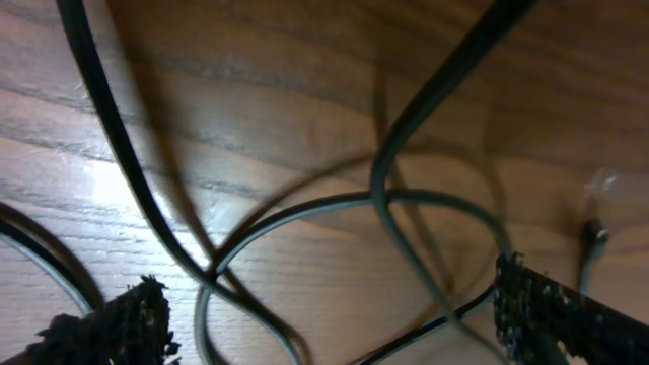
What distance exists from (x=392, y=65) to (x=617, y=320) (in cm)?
7.9

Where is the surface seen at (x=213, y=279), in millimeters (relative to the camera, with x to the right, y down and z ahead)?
(-42, 38, 127)

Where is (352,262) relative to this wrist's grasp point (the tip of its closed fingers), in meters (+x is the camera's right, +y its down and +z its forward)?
(0.013, -0.001, 0.044)

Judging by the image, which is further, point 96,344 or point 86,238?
point 86,238

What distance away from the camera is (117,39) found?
0.081 metres

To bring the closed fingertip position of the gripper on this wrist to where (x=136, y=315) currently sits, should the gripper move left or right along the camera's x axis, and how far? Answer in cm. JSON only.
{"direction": "left", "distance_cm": 4.5}

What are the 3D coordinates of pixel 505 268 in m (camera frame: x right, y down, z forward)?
(0.051, 0.024, 0.090)

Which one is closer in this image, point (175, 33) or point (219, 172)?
point (175, 33)

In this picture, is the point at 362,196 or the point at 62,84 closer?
the point at 62,84

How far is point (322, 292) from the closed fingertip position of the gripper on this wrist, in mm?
52

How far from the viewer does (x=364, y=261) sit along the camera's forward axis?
140 millimetres

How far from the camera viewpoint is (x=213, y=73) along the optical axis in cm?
9.0

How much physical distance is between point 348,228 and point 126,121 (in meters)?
0.083

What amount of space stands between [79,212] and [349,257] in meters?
0.096

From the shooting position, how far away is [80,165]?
0.310 feet

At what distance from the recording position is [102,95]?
8.6 cm

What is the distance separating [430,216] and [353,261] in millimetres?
37

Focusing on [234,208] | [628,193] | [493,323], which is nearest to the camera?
[234,208]

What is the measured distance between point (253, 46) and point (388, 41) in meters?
0.039

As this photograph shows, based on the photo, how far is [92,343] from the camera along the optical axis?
0.065 metres

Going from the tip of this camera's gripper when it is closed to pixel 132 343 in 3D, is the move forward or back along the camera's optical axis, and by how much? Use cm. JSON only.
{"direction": "back", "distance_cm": 1.8}

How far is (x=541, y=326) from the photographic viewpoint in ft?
0.254

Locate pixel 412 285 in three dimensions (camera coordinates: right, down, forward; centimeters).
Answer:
(4.3, 4.9, 15.6)

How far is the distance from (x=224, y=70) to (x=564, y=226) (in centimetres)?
16.9

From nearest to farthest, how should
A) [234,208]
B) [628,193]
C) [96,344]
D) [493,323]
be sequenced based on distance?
[96,344]
[234,208]
[628,193]
[493,323]

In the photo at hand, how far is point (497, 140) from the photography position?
123mm

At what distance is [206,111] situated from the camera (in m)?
0.094
